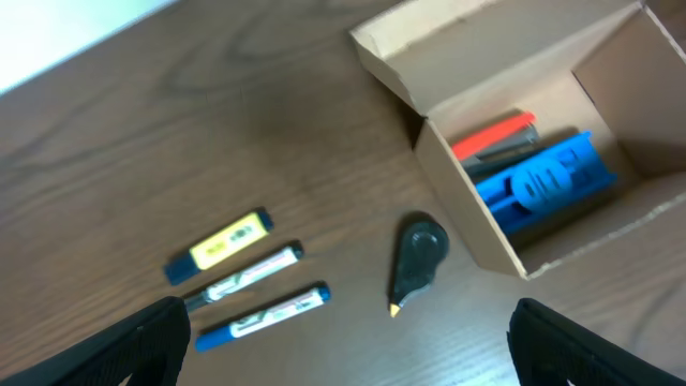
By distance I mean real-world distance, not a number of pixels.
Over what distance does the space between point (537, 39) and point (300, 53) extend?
0.771 feet

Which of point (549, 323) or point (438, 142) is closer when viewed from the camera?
point (549, 323)

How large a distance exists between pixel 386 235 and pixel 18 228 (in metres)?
0.40

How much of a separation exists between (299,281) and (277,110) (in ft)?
0.60

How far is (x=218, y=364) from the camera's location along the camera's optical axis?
342 millimetres

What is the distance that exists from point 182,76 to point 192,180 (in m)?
0.12

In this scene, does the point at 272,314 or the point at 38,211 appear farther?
the point at 38,211

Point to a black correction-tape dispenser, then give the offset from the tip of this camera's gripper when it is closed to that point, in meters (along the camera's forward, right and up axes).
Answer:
(418,252), offset (0.235, 0.069, -0.022)

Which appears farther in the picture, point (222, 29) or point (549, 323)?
point (222, 29)

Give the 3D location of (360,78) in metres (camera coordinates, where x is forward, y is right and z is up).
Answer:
(0.378, 0.016, 0.125)

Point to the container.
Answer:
(472,229)

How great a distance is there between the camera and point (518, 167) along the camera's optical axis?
0.33 m

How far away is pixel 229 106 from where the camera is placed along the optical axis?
384 millimetres

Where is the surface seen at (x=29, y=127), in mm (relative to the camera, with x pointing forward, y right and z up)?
(399, -367, 77)

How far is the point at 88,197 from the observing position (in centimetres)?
37.9

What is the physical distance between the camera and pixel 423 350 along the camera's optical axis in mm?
330

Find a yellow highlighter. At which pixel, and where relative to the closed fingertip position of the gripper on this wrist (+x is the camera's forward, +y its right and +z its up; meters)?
(220, 247), offset (0.249, -0.124, -0.019)

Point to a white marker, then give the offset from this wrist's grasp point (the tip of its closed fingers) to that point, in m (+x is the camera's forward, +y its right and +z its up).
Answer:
(241,278), offset (0.245, -0.101, -0.049)

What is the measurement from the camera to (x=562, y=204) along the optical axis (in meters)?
0.32

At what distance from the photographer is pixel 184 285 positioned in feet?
1.17

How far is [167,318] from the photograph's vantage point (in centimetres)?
8.6

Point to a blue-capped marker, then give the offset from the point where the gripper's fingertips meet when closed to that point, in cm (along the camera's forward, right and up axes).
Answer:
(263, 314), offset (23.8, -7.9, -8.2)
